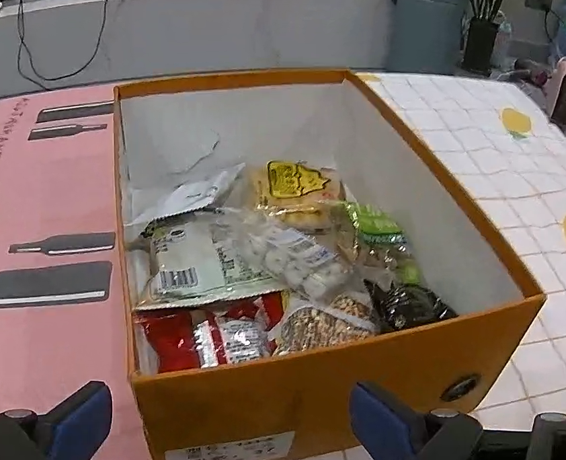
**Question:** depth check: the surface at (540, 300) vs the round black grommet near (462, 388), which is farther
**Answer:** the round black grommet near (462, 388)

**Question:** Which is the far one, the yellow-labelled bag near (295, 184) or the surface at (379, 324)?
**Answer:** the yellow-labelled bag near (295, 184)

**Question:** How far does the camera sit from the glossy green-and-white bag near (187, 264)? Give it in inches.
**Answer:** approximately 13.0 inches

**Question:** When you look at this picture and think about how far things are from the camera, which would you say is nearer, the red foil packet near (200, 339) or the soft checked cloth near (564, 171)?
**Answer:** the red foil packet

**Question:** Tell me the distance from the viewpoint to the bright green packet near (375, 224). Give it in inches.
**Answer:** approximately 13.8 inches

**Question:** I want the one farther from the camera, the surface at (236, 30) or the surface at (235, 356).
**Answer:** the surface at (236, 30)

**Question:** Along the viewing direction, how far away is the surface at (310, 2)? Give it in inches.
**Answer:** approximately 61.8 inches

